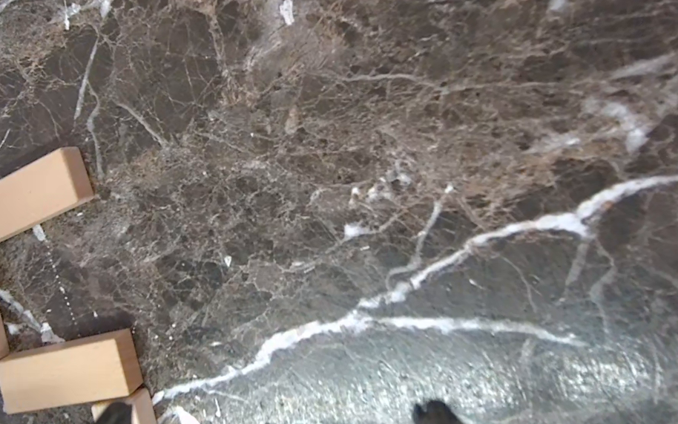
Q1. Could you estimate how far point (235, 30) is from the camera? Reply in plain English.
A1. Point (235, 30) sits 23.2cm from the camera.

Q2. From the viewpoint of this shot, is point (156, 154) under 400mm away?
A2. Yep

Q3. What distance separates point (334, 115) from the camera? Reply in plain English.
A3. Point (334, 115) appears at a camera distance of 23.0cm.

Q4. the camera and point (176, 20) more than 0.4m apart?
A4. Nope

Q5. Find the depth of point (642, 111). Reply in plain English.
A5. From the lens, point (642, 111) is about 20.7cm away.

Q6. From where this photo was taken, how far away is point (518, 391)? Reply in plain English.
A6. The distance between the lens and point (518, 391) is 23.6cm.

